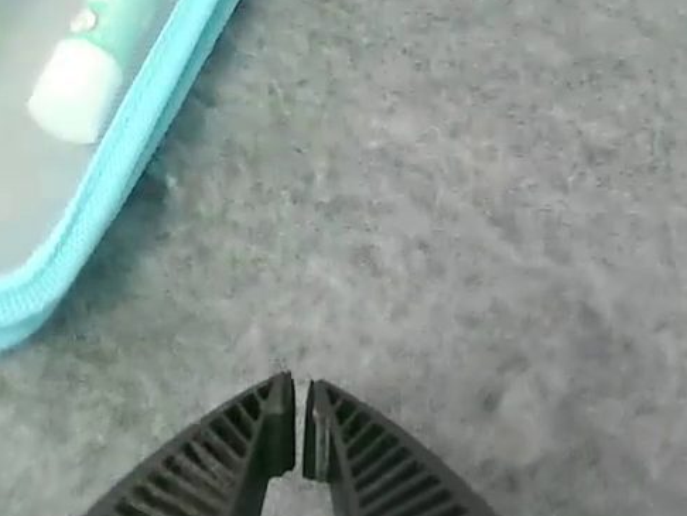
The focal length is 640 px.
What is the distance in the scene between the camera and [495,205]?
0.206 metres

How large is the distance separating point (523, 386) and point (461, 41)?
5.05 inches

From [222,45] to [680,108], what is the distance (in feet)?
0.550

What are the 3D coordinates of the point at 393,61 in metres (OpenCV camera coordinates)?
(0.018, -0.068, 0.226)

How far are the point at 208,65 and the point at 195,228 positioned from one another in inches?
2.34

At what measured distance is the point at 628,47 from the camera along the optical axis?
0.820 ft

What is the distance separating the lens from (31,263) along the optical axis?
0.516 feet

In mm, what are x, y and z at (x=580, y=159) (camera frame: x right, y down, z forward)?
(81, -34, 220)

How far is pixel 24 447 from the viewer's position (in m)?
0.152

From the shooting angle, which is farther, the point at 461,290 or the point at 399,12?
the point at 399,12

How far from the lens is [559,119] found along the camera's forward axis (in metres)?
0.227

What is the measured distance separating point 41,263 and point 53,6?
0.100 meters

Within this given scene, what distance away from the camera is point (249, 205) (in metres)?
0.191

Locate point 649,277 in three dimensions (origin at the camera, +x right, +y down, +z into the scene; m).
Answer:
(0.098, 0.006, 0.203)

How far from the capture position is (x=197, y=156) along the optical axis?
19.5cm

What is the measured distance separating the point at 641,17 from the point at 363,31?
11.6 cm

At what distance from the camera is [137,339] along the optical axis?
16.8cm

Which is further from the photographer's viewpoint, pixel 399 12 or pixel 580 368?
pixel 399 12

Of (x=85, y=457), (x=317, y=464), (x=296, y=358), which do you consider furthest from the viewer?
(x=296, y=358)

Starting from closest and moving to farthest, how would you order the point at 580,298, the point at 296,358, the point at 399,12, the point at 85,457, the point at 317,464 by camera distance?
the point at 317,464
the point at 85,457
the point at 296,358
the point at 580,298
the point at 399,12

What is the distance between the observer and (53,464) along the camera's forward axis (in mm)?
151

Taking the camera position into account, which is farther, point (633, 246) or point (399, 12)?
point (399, 12)

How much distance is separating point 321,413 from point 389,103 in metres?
0.128
